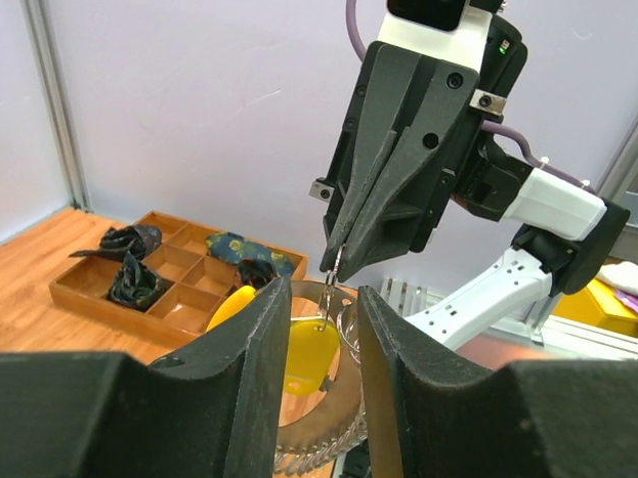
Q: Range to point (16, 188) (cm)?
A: 79.3 centimetres
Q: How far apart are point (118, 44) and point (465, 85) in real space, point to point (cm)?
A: 75.1 centimetres
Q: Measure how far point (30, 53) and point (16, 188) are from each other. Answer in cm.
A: 25.8 centimetres
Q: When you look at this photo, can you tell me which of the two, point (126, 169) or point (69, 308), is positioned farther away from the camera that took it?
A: point (126, 169)
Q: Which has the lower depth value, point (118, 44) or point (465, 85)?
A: point (465, 85)
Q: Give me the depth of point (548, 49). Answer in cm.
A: 56.3 centimetres
